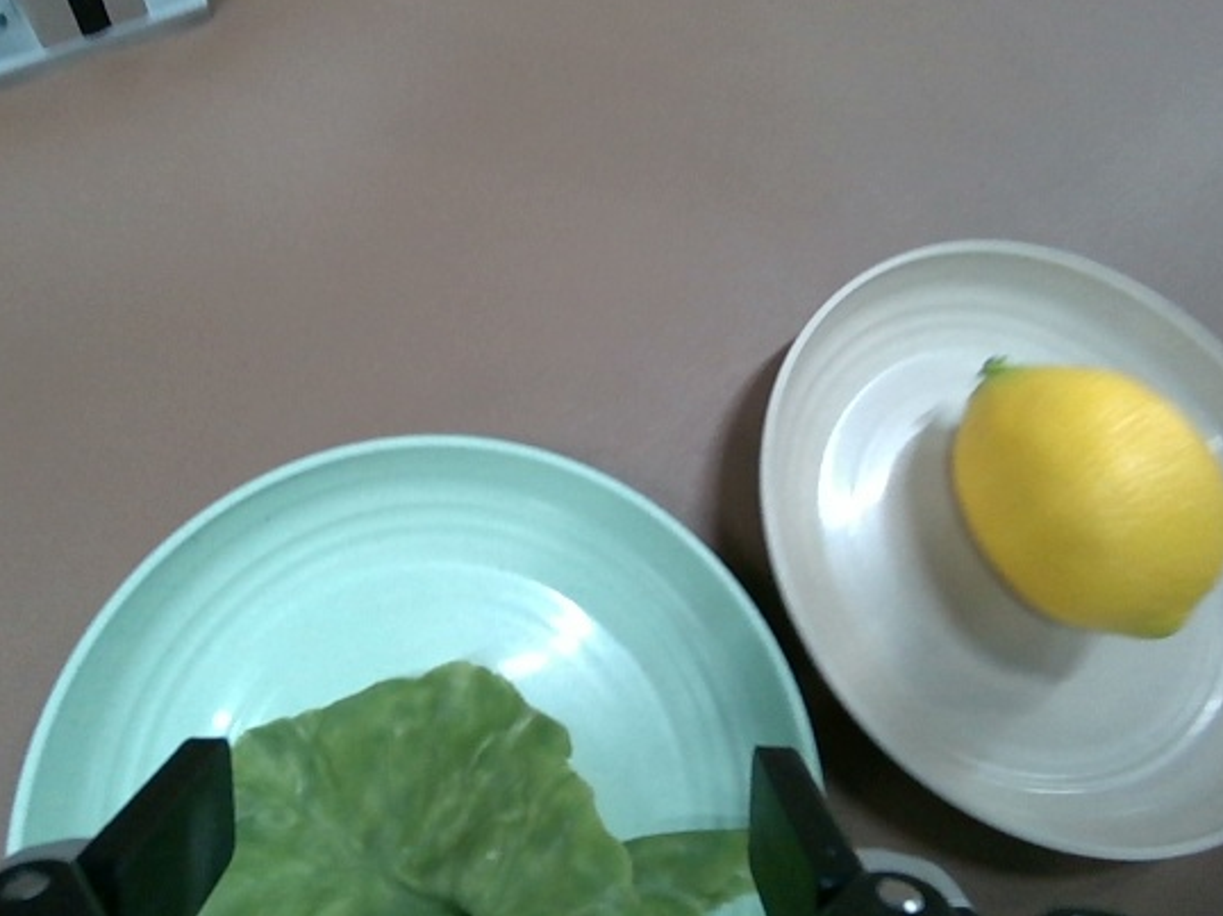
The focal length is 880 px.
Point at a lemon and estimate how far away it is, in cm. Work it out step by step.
Location: (1092, 494)
Endpoints: (1032, 605), (1148, 389)
Apparent size = sqrt((1148 - 1032)^2 + (605 - 389)^2) = 245 px
True size: about 7.2 cm
Depth = focal length * true size / apparent size = 880 * 7.2 / 245 = 25.9 cm
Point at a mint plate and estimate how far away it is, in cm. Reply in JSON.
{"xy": [383, 560], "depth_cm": 27.0}
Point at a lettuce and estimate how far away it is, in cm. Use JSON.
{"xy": [428, 833], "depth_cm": 23.3}
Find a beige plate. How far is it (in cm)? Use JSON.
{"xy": [883, 583], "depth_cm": 29.4}
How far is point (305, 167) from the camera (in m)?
0.32
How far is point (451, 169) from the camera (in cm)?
33.2
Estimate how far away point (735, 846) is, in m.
0.24
